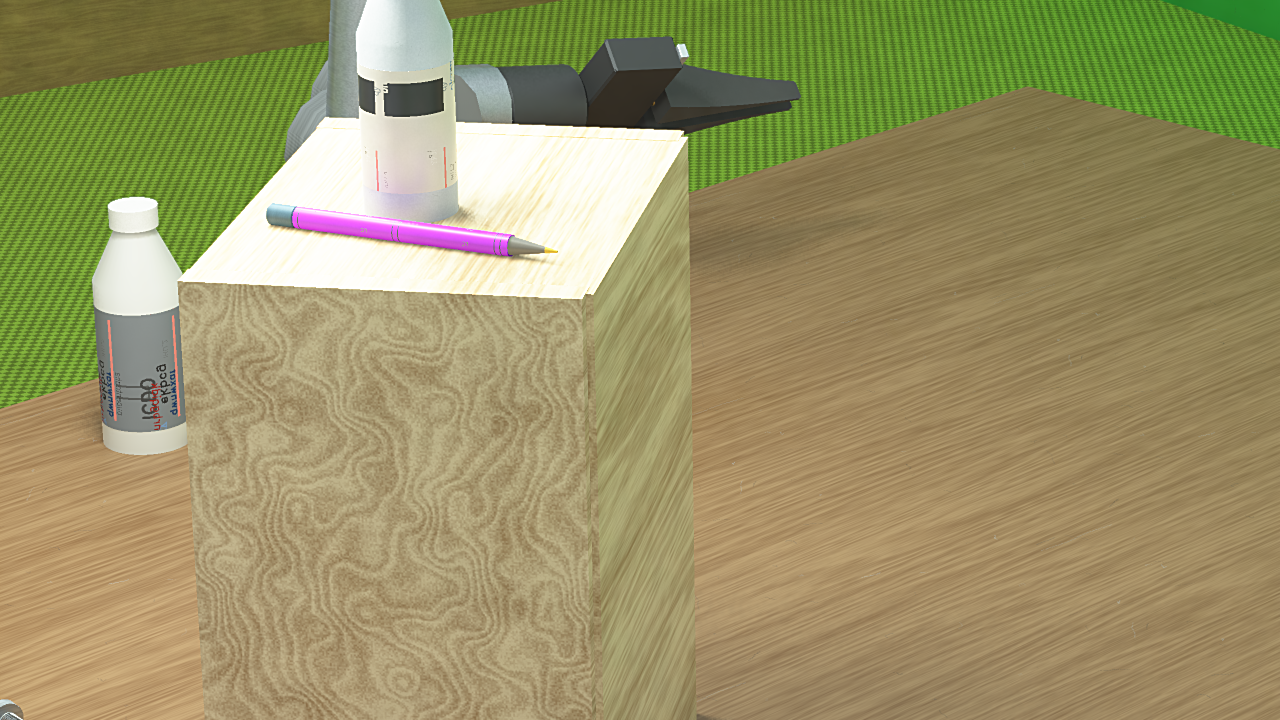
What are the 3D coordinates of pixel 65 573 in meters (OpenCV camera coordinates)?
(-0.329, 0.122, 2.266)

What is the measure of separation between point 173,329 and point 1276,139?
3.45m

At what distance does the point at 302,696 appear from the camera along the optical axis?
5.990ft

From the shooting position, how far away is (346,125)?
198.7 centimetres

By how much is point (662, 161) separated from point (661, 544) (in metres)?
0.19

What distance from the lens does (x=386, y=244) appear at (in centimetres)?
181.0

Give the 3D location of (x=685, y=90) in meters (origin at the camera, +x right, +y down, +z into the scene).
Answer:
(0.030, -0.180, 2.646)

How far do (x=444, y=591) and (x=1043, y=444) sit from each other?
28.31 inches

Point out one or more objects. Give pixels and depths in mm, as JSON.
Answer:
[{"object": "bottle", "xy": [139, 334], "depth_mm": 2412}]

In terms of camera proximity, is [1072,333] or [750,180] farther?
[750,180]

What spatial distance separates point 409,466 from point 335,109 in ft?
2.50

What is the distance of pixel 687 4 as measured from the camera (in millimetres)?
6395

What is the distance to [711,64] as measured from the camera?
238.63 inches

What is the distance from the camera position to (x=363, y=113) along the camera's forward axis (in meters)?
1.83

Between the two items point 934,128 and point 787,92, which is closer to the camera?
point 787,92

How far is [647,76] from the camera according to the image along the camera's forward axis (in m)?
2.59

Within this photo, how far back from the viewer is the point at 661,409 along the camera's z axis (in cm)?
192.1

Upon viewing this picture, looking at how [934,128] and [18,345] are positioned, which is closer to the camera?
[934,128]
